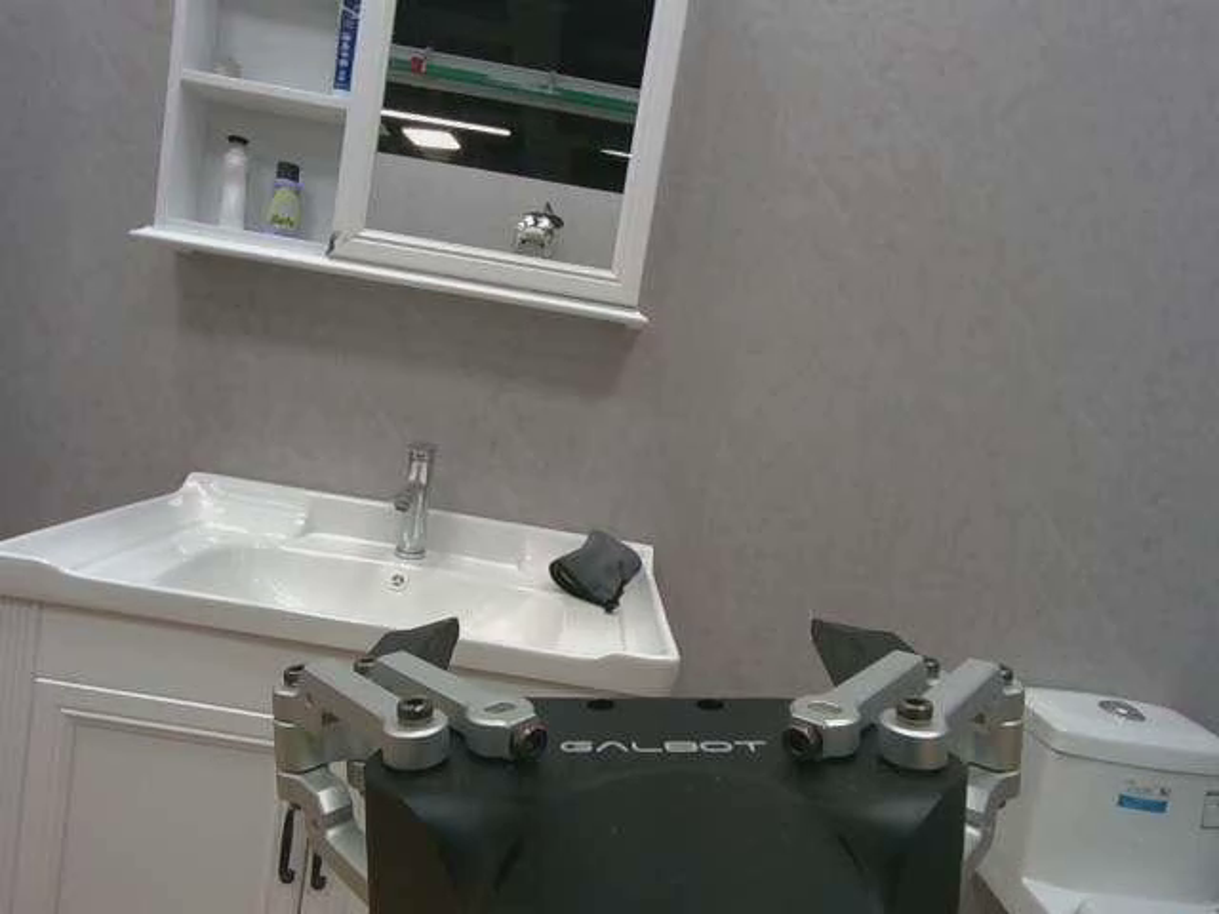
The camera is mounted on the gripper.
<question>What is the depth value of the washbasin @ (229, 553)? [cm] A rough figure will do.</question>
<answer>110 centimetres from the camera.</answer>
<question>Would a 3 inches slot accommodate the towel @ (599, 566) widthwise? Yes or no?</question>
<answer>No.</answer>
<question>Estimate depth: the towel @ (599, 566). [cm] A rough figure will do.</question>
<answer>Depth: 108 centimetres.</answer>
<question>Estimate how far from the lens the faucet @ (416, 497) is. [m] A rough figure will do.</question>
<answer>The camera is 1.13 metres from the faucet @ (416, 497).</answer>
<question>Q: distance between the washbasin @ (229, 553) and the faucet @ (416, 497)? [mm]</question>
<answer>About 286 millimetres apart.</answer>
